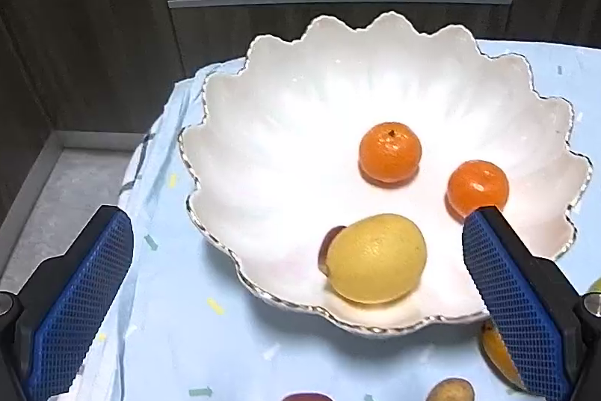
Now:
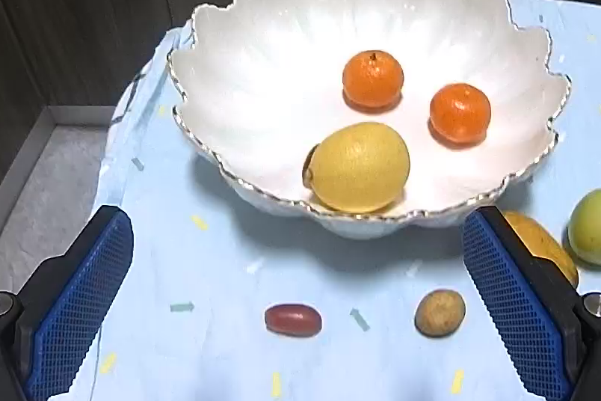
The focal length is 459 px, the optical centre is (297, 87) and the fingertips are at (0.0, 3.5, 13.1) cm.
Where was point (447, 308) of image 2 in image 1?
[457, 398]
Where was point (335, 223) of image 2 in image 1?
[351, 326]
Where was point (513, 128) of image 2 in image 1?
[531, 205]
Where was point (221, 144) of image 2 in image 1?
[237, 231]
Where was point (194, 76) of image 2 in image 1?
[206, 156]
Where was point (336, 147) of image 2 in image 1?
[353, 246]
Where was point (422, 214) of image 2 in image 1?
[438, 319]
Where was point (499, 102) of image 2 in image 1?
[517, 176]
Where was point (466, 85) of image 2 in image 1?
[485, 163]
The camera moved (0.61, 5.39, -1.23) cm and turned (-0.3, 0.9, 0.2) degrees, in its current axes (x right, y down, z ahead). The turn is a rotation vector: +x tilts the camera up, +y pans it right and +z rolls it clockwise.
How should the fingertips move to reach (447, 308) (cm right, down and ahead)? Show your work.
In image 1: (457, 398)
Lens distortion: too large to triangulate
Depth by eye: about 21.5 cm
Right of the camera: about 8.0 cm
Down from the camera: about 11.7 cm
From the fingertips = (right, down, depth) - fingertips = (8.0, 11.7, 21.5) - (0.0, 3.5, 13.1) = (8.0, 8.2, 8.4) cm
Is that point where the fingertips would close? no
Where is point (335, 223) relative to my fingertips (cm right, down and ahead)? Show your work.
In image 1: (351, 326)
Lens distortion: too large to triangulate
Depth by eye: about 22.1 cm
Right of the camera: about 1.9 cm
Down from the camera: about 6.7 cm
From the fingertips = (right, down, depth) - fingertips = (1.9, 6.7, 22.1) - (0.0, 3.5, 13.1) = (1.9, 3.2, 9.0) cm
Is that point where the fingertips would close? no
